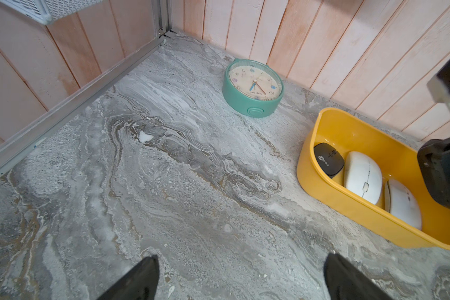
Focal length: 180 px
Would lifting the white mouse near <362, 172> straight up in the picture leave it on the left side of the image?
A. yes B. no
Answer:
B
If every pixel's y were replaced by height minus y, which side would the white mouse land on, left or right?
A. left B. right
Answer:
B
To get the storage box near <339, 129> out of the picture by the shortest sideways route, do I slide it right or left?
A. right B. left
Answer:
A
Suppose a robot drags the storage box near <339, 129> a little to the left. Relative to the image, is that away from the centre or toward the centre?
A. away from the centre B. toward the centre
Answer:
B
